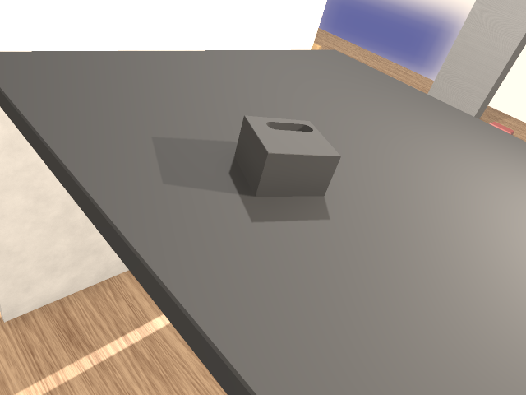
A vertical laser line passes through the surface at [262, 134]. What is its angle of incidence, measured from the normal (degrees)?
1 deg
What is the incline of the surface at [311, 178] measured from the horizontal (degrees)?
90 deg
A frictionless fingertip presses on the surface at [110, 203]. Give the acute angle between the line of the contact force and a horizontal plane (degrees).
90 deg
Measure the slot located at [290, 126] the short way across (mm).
20 mm
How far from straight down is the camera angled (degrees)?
56 deg
